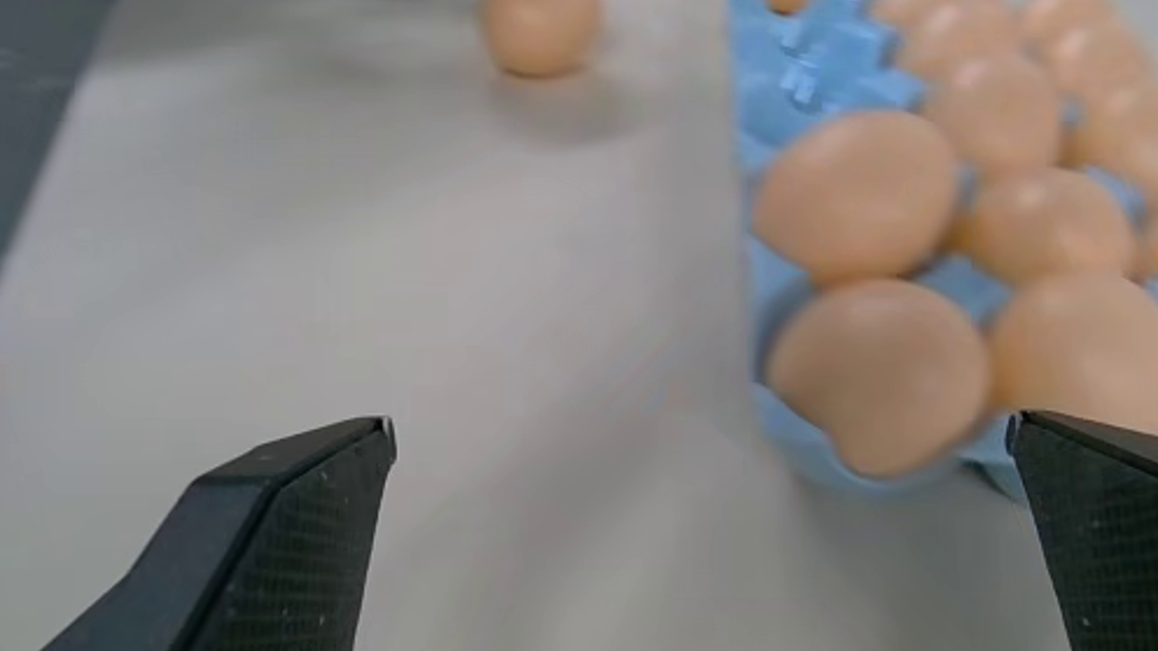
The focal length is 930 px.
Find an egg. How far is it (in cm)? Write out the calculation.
Pixel: (883, 360)
Opposite edges: (817, 300), (959, 442)
Size in pixels = √((959 − 817)² + (442 − 300)²) = 201 px
Actual size ≈ 4.1 cm
Depth = focal length × actual size / size in pixels = 930 × 4.1 / 201 = 19.0 cm
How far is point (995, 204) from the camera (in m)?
0.224
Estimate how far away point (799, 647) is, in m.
0.167
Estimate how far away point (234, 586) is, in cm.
6.5
